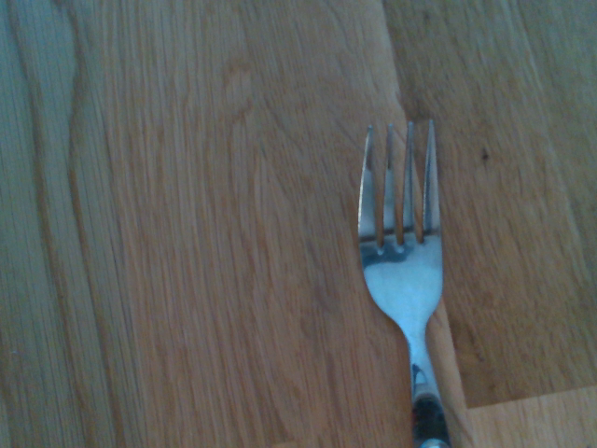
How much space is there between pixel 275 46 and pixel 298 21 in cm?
1.2

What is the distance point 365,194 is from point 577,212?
0.239ft

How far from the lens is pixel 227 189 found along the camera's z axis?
19.2cm

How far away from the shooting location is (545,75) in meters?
0.202

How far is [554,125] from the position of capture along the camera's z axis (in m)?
0.199

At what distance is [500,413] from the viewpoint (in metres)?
0.185

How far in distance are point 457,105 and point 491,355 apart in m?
0.086

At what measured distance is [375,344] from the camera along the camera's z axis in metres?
0.186

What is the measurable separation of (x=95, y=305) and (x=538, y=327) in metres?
0.146

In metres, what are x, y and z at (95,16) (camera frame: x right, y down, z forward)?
(-0.071, -0.071, 0.199)

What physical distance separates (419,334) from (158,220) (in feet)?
0.309

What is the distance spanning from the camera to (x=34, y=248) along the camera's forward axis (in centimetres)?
18.8

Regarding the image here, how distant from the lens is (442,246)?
192mm

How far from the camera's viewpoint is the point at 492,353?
18.7cm

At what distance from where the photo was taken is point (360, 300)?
0.188 m

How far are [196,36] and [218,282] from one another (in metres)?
0.086

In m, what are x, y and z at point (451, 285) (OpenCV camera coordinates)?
(0.051, 0.022, 0.190)

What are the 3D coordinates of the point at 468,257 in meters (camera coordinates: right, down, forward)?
(0.057, 0.013, 0.192)
